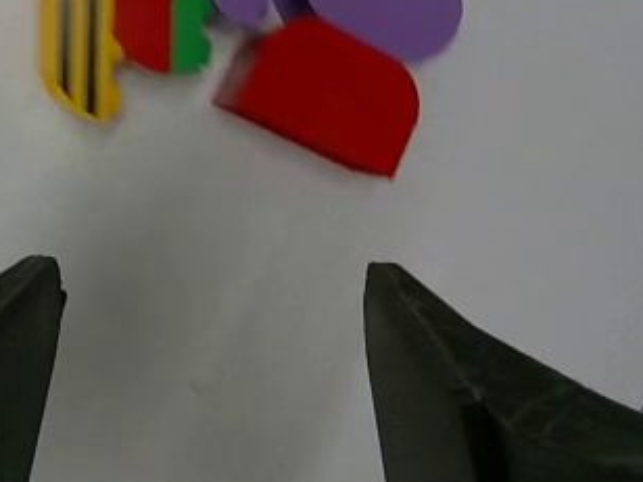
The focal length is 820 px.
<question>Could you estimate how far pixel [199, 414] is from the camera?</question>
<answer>Around 31 cm.</answer>
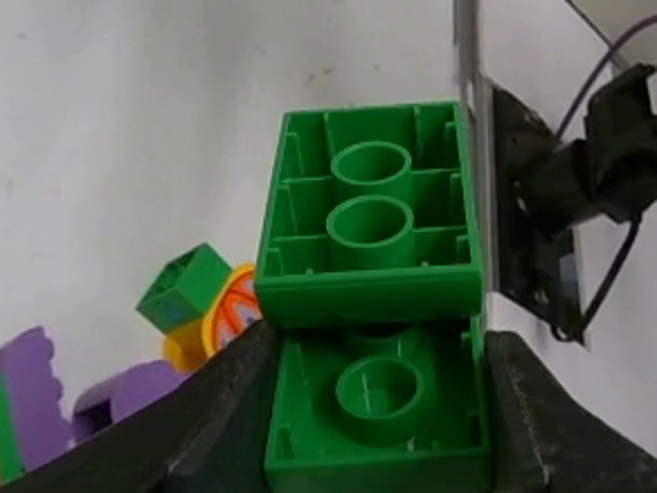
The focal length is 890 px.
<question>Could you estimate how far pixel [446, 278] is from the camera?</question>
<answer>Around 13 cm.</answer>
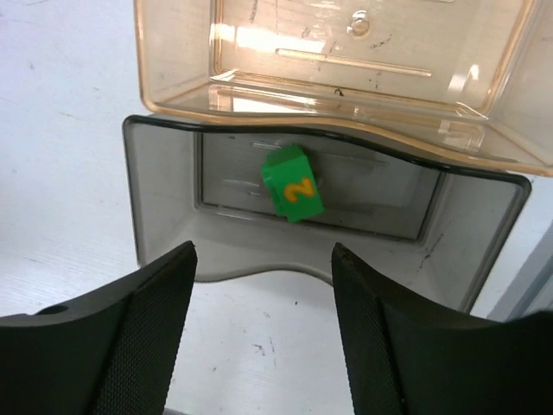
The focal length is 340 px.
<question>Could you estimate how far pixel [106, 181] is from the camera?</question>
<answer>Around 23 cm.</answer>
